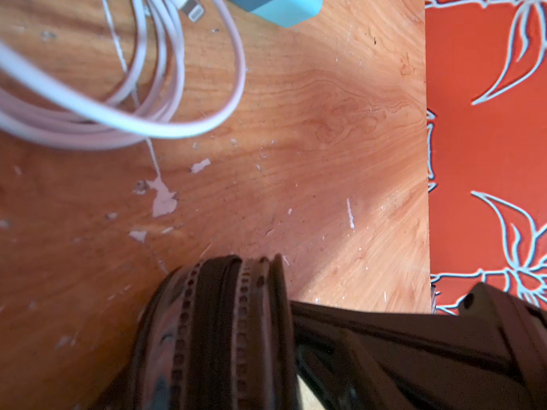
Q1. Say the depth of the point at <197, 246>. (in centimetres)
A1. roughly 10 centimetres

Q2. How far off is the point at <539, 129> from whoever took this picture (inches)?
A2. roughly 20 inches

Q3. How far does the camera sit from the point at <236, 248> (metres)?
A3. roughly 0.12 metres

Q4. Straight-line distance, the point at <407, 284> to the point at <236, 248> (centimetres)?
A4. roughly 35 centimetres

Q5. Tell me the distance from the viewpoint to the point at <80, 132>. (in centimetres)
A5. roughly 7 centimetres

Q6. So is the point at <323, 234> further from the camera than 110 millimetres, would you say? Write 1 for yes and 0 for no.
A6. 1

